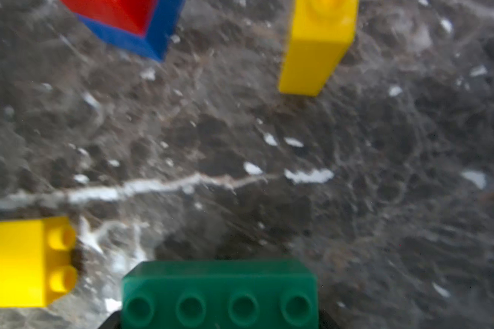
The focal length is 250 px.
> Can you confirm the jaws are lined up with the blue brick at pixel (149,46) to within 40 mm?
Nope.
> What is the forward (approach-axis) distance from the jaw tips to the blue brick at pixel (149,46)?
47 mm.
> Do you know how far the fingertips are from the teal-green brick at pixel (219,322)?
20 mm.
